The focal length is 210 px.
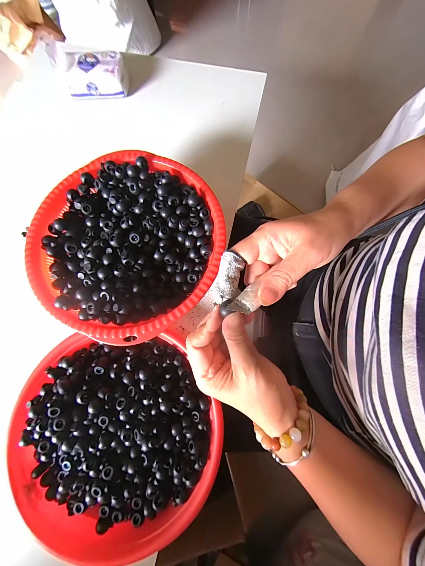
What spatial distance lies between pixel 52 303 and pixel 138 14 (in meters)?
1.52

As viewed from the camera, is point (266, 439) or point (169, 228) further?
point (169, 228)

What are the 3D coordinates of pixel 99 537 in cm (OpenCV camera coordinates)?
(-12.6, 28.3, 23.3)

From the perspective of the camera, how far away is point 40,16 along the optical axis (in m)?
1.03

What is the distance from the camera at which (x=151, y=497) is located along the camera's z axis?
0.799ft

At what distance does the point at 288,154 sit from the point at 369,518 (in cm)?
131.1

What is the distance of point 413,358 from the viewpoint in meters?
0.15

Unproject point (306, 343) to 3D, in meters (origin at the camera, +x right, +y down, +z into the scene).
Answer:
(0.140, 0.091, 0.313)

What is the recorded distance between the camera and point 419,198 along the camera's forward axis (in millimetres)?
235

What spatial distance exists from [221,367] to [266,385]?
0.135 feet

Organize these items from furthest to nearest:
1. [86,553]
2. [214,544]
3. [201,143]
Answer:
[214,544] → [201,143] → [86,553]

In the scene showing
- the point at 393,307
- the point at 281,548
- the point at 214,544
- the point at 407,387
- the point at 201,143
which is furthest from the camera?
the point at 281,548

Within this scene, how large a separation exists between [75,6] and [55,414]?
148.1 centimetres

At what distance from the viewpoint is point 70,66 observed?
39.5cm

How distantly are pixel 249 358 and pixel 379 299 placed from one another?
0.12 meters

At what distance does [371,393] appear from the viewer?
0.17 meters

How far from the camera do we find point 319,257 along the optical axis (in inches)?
6.63

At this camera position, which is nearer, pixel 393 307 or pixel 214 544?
pixel 393 307

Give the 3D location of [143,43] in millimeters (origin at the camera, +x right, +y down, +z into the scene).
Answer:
(-365, -1260, 1101)

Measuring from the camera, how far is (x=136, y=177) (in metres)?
0.28

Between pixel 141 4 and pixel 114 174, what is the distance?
1.39 m

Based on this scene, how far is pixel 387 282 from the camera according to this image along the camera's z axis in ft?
0.58

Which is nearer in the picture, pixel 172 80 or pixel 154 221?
pixel 154 221
